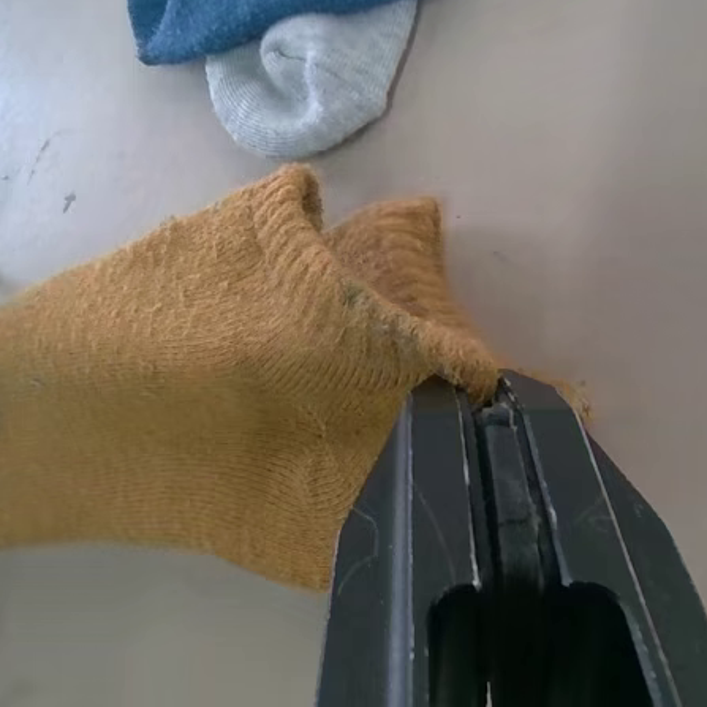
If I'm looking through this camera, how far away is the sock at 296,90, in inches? about 7.7 inches
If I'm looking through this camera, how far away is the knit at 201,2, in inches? about 8.5 inches
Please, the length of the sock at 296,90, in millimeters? about 66 millimeters
